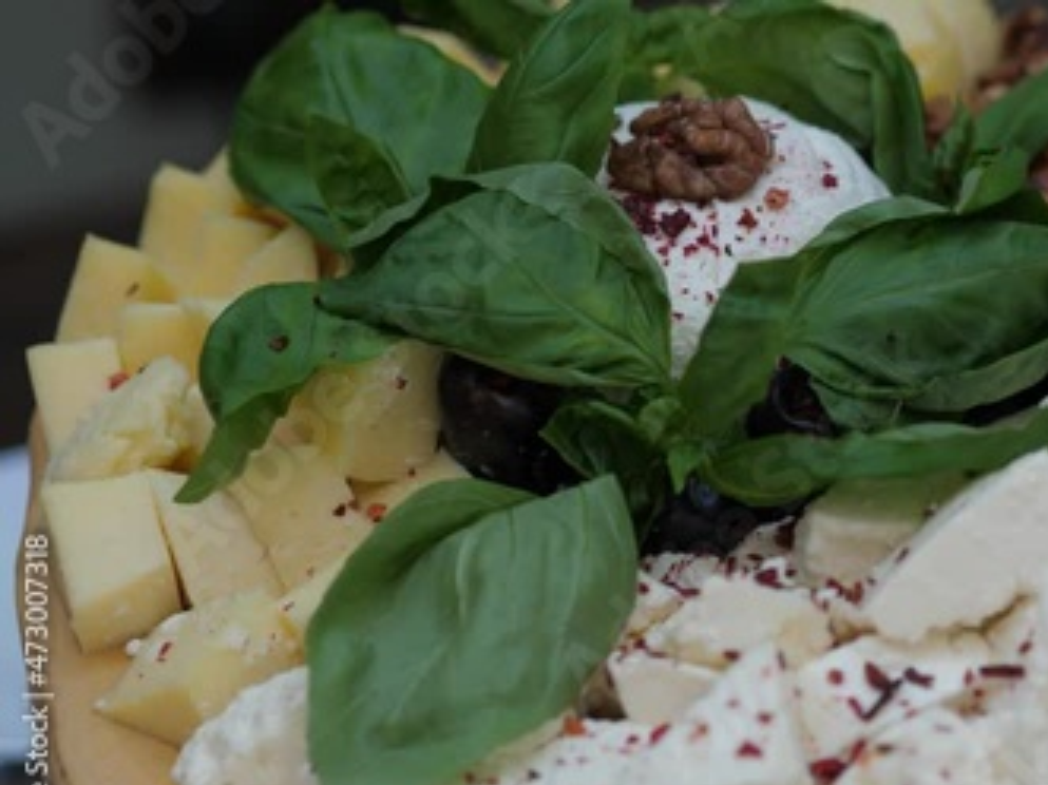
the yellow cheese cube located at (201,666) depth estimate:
65.6 cm
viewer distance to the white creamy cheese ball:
69.8 cm
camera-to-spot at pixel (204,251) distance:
77.4 cm
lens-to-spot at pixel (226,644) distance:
65.9 cm
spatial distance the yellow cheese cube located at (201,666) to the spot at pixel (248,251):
13.9 cm
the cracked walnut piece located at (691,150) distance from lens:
69.9 cm
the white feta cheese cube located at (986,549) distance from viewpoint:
62.1 cm
